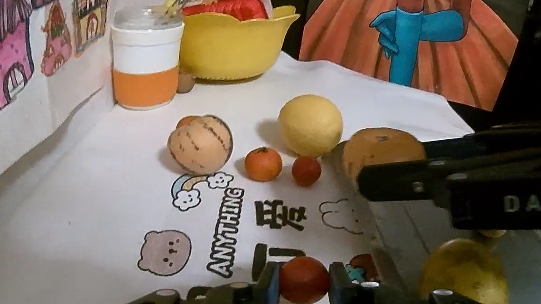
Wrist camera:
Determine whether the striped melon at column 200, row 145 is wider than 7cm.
No
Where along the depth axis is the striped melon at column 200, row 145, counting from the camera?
Roughly 23.1cm
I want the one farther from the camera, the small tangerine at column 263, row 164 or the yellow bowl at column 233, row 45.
The yellow bowl
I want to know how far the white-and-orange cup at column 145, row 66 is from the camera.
Roughly 30.5cm
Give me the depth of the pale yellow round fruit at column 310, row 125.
Roughly 28.1cm
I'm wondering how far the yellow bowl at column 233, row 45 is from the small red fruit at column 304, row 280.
Roughly 32.9cm
